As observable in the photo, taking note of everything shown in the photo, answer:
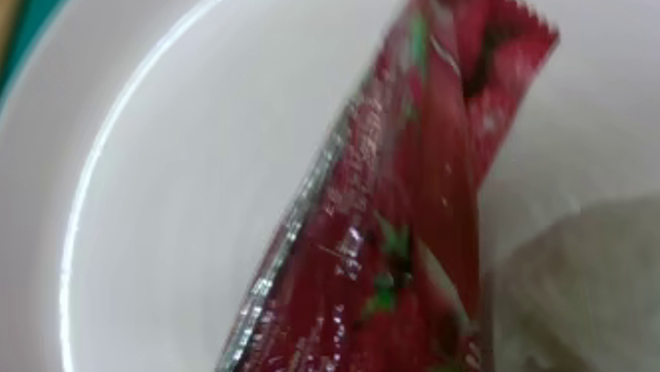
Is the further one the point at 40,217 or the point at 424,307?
the point at 40,217

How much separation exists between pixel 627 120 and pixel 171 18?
0.098 m

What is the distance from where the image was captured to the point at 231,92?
145 millimetres

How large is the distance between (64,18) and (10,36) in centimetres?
3.7

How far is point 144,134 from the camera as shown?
5.77 inches

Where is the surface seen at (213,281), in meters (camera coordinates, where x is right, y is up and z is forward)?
(-0.025, -0.021, 0.140)

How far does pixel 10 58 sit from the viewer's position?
0.550 feet

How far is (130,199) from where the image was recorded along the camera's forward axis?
14.6 cm

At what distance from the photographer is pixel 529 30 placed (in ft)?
0.425

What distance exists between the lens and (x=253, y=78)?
0.472 feet

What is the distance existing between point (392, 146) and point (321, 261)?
2.3 cm

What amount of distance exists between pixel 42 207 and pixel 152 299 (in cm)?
3.2

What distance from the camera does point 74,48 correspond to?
14.2cm

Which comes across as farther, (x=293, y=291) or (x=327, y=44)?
(x=327, y=44)

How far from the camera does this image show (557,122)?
129mm

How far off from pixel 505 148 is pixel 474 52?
20 millimetres

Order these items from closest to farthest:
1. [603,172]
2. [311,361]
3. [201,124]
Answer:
[311,361]
[603,172]
[201,124]

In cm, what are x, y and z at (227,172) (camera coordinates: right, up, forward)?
(-2.3, 0.3, 14.3)

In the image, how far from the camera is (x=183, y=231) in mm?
143

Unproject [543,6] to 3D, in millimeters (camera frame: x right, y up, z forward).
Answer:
(43, 36, 131)

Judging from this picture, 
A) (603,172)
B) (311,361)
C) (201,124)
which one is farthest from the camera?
(201,124)

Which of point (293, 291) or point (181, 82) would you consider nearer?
point (293, 291)

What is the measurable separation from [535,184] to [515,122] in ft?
0.043
